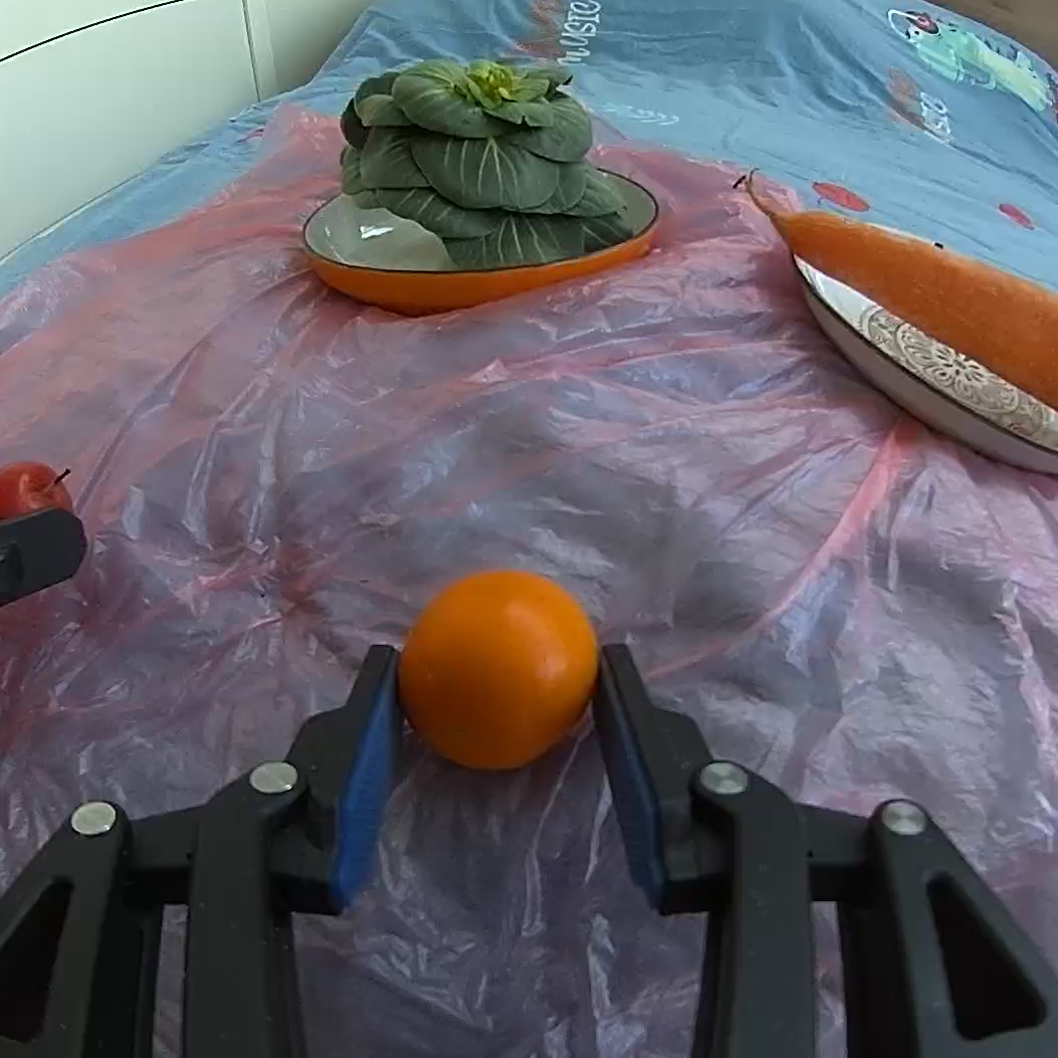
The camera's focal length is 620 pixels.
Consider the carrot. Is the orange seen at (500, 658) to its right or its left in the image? left
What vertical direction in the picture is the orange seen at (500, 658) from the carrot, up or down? down
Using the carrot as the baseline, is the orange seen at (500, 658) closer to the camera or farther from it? closer
